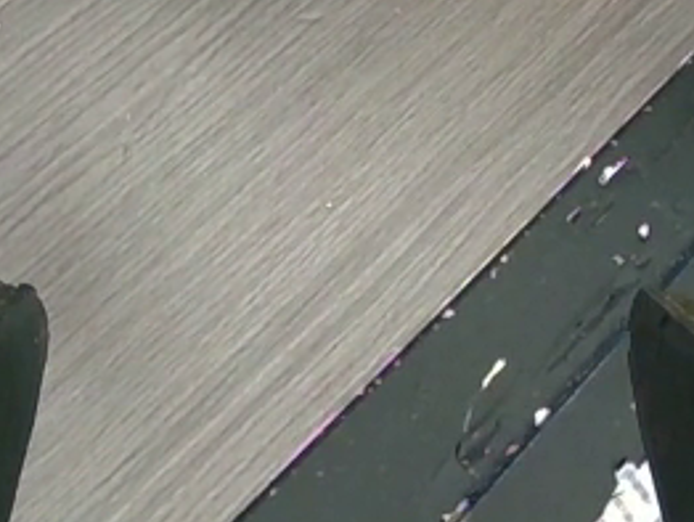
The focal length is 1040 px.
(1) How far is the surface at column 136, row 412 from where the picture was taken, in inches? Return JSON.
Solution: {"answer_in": 13.3}
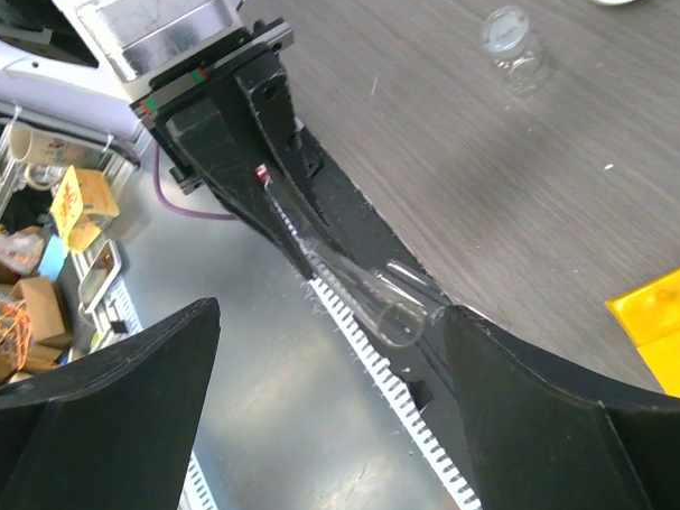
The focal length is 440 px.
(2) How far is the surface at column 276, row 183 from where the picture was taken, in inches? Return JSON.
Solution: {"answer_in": 9.4}
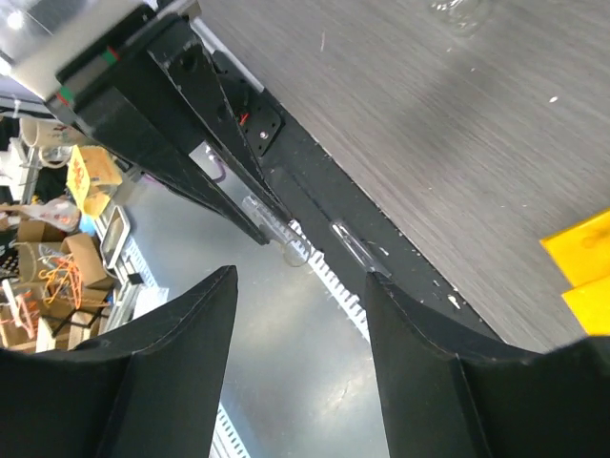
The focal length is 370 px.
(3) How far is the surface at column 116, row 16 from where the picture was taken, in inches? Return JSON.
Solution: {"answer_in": 6.0}
